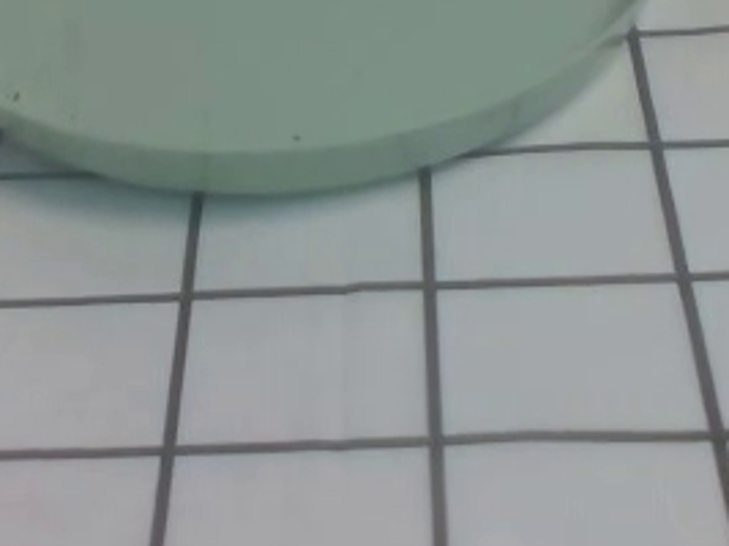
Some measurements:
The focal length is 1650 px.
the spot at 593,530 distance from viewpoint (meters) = 0.288
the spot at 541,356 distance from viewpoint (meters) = 0.319
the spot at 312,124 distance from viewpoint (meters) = 0.369
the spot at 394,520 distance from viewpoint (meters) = 0.292
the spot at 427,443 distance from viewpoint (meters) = 0.305
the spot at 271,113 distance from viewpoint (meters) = 0.374
